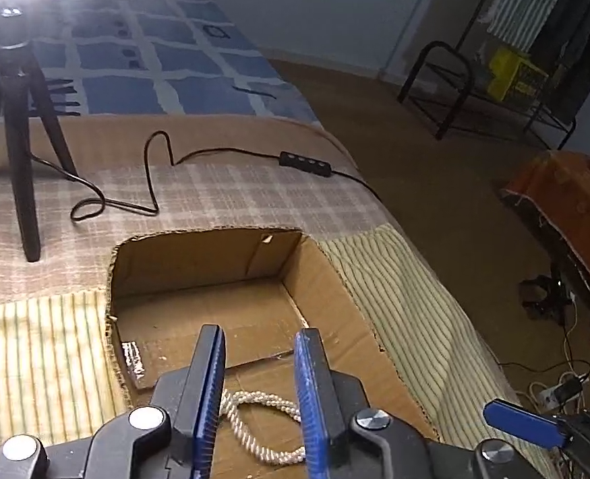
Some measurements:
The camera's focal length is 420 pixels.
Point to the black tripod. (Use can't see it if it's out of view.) (13,145)
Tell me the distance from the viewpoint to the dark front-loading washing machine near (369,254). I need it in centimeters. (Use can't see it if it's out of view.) can't see it
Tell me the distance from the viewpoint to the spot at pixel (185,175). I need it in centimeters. Approximately 44.2 centimetres.
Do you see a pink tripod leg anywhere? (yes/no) No.
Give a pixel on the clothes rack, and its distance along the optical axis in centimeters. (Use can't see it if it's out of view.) (558,10), 160.6 centimetres
